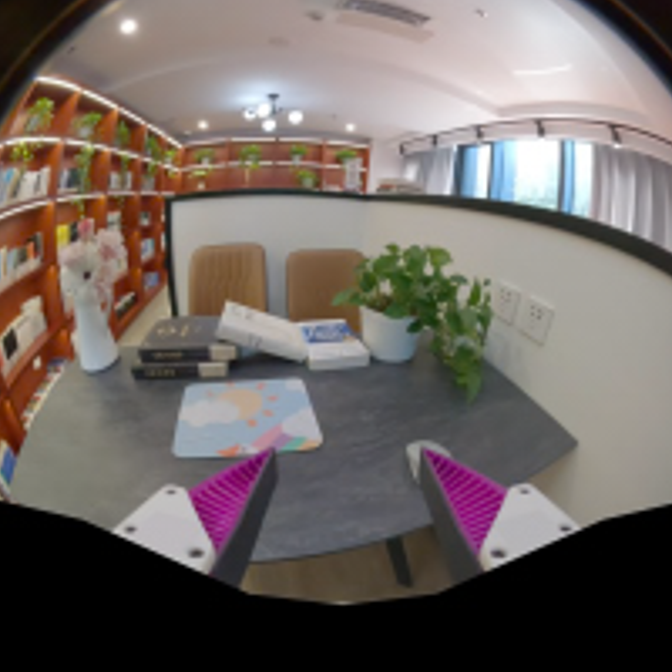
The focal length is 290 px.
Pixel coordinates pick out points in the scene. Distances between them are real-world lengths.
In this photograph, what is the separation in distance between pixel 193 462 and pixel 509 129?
3288 millimetres

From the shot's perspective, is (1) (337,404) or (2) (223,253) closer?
(1) (337,404)

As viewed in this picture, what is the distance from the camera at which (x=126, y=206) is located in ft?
7.713

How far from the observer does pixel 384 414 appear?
53.1 centimetres

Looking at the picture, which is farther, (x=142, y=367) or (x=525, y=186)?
(x=525, y=186)

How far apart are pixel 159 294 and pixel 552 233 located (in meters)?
4.262

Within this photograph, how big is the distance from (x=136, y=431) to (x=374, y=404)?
0.459 meters

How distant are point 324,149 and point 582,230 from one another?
4731 millimetres

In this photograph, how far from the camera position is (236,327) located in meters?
0.609

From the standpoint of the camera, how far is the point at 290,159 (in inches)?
162.71

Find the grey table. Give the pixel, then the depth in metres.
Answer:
(371, 468), 0.413 metres

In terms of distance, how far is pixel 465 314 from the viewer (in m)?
0.562

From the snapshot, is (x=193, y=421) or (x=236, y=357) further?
(x=236, y=357)

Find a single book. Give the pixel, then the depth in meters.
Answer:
[327, 344], 0.710 meters

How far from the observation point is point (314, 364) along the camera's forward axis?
0.649 metres

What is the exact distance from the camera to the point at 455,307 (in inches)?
22.87

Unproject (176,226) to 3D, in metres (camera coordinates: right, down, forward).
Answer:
(-0.884, -0.603, 1.370)

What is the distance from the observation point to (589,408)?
412mm

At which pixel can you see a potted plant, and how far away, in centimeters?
(425, 300), 58.9 centimeters

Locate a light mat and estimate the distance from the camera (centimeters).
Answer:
(250, 411), 51.1 centimeters

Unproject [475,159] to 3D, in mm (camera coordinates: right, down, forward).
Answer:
(1746, -2243, 2908)
